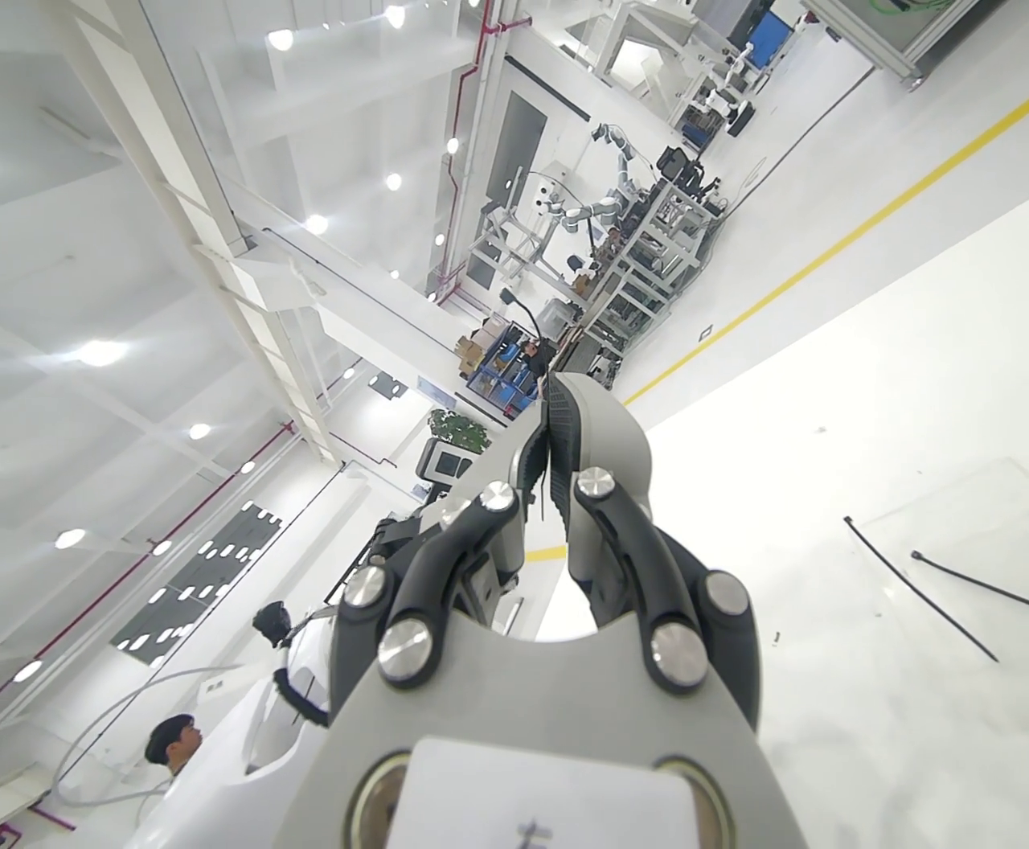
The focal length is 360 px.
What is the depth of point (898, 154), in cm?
198.1
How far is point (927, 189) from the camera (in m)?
1.616
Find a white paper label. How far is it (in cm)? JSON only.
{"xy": [466, 794], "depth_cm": 4.8}
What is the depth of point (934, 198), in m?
1.541
